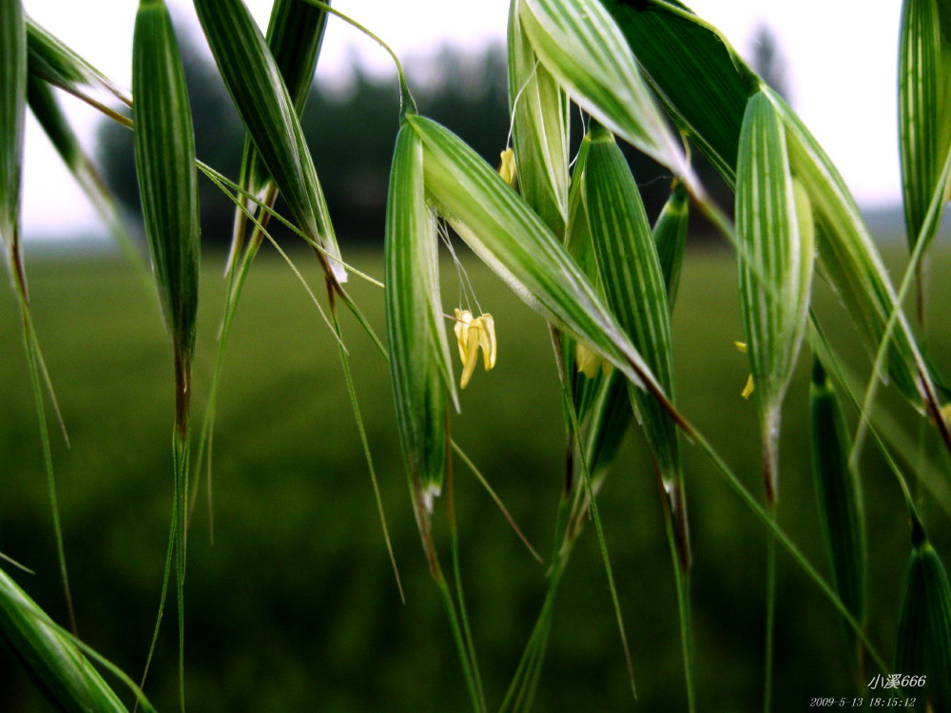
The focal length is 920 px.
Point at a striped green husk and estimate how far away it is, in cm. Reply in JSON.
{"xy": [770, 264], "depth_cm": 4.6}
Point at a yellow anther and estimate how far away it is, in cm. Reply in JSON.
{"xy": [474, 341], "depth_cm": 5.8}
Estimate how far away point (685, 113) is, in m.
0.06
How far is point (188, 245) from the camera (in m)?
0.05
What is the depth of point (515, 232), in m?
0.05
